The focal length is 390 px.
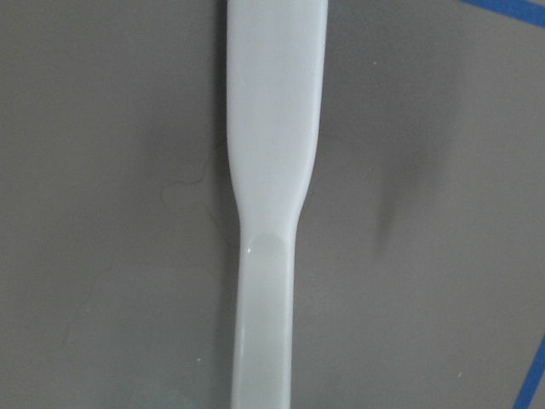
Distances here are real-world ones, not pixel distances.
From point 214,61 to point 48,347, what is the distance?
194mm

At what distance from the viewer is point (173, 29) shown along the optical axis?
0.671 ft

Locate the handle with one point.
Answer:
[272,171]

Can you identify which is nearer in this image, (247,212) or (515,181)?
(247,212)

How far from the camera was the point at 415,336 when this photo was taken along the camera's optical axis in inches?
9.57

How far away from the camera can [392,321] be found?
24.0 centimetres

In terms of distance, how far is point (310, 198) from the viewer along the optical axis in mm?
224

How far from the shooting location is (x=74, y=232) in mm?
223

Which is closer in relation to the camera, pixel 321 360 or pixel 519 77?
pixel 519 77

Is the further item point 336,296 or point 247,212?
point 336,296

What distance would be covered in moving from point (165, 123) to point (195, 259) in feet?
0.258

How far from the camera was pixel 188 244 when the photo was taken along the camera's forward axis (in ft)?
0.743

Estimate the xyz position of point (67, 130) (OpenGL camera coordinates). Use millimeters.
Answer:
(-111, 39, -212)

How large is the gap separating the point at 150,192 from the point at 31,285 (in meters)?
0.090

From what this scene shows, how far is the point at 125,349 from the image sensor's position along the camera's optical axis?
23.8 centimetres

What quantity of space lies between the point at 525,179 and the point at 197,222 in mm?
191

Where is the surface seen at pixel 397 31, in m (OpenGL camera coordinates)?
(0.065, 0.091, -0.208)

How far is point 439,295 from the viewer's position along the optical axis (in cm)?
23.8
